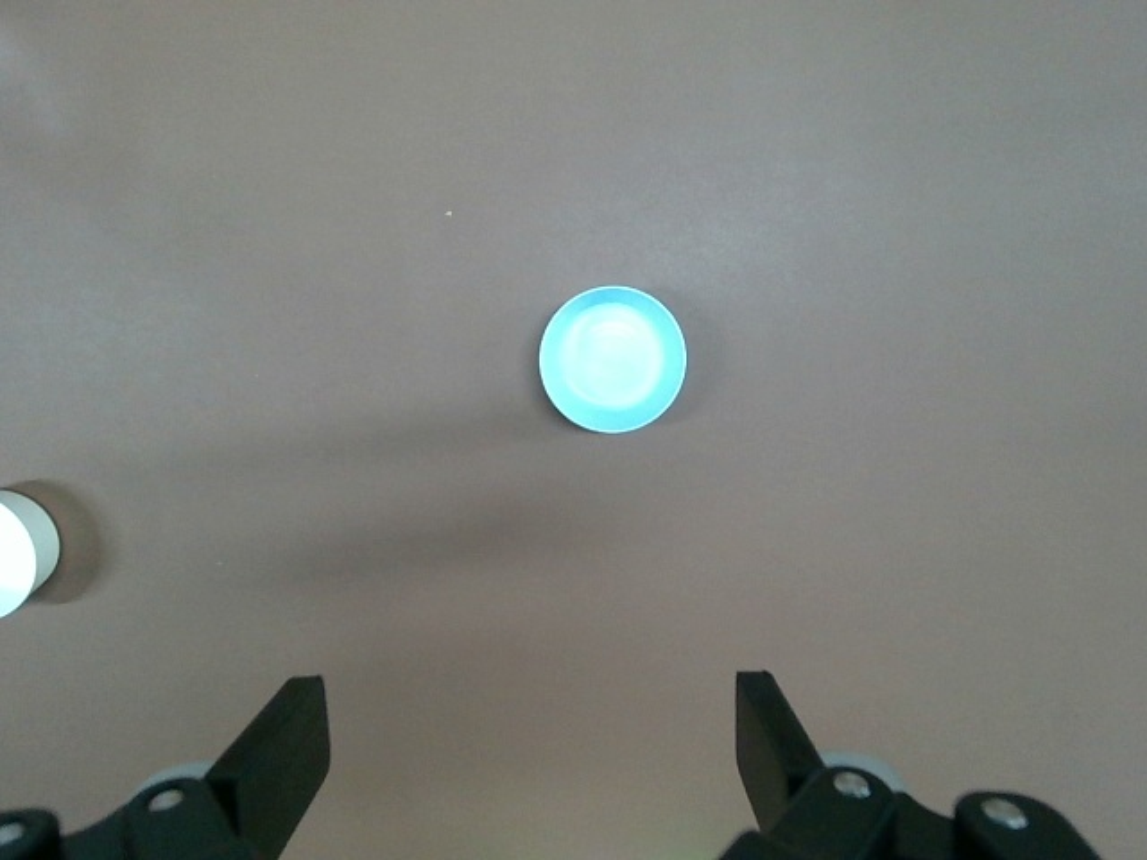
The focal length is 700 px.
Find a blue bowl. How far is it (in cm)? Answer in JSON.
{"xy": [613, 361], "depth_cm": 60.1}
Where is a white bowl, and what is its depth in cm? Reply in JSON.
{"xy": [24, 552], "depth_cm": 59.0}
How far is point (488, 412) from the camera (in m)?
0.618
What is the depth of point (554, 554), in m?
0.637
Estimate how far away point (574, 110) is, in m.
0.577
